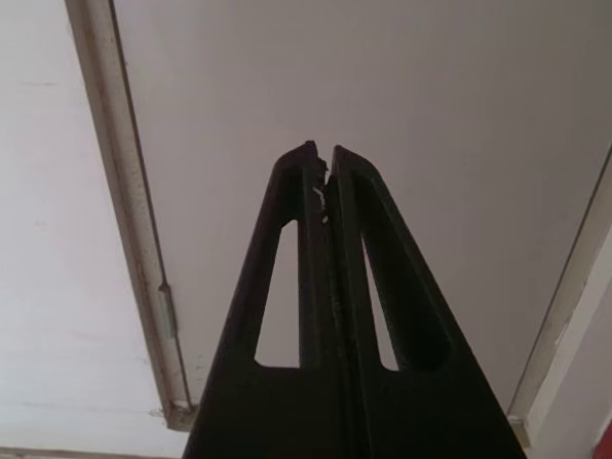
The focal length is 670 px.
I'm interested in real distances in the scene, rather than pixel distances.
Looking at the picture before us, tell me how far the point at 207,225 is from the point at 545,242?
39.8cm

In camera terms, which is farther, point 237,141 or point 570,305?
point 570,305

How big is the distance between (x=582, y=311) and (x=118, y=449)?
764 millimetres

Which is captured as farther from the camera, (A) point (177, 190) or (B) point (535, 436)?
(B) point (535, 436)

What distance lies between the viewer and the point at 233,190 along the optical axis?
0.761 m

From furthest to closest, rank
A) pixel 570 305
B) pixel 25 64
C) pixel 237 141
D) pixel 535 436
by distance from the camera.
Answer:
pixel 535 436, pixel 570 305, pixel 237 141, pixel 25 64

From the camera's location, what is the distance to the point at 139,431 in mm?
1093

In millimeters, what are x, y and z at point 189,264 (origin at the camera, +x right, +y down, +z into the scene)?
(-149, 44, 850)

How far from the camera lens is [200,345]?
964mm

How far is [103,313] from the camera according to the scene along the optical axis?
2.893 ft

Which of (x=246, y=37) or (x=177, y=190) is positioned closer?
(x=246, y=37)

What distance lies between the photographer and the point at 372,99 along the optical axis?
0.671m

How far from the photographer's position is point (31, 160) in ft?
2.308

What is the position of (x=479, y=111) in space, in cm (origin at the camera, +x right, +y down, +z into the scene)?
(17.2, -11.9, 67.8)

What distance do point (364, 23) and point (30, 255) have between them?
19.26 inches

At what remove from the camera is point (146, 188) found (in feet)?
2.502

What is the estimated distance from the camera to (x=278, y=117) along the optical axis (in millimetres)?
690

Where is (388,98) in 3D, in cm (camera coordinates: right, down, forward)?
(8.1, -13.1, 66.9)

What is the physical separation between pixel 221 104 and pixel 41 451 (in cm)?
78.9

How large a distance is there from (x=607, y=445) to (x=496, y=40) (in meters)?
0.662

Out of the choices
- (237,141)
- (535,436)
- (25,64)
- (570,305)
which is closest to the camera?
(25,64)

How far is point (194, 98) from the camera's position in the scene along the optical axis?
26.56 inches

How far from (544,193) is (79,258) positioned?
21.50 inches
